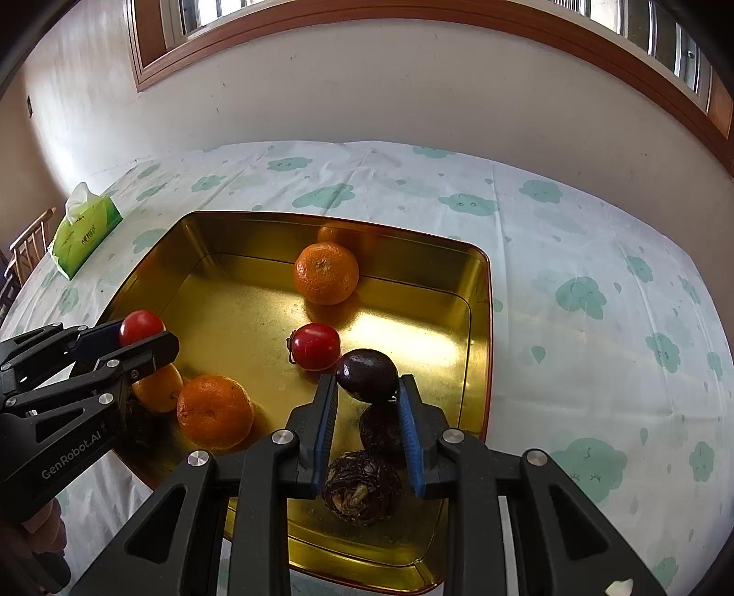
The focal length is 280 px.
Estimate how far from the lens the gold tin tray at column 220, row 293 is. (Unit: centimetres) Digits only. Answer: 20.5
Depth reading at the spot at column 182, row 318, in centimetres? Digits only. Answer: 19.2
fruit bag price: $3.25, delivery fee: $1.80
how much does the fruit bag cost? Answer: the fruit bag costs $3.25.
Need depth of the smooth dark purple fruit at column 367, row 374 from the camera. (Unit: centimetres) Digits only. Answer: 11.4
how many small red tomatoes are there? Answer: two
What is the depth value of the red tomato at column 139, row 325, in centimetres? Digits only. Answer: 12.4
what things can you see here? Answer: gold tray, oranges, small tomatoes, dark round fruits, tissue pack, grippers
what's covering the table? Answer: it's a white tablecloth with green cloud shapes on it.
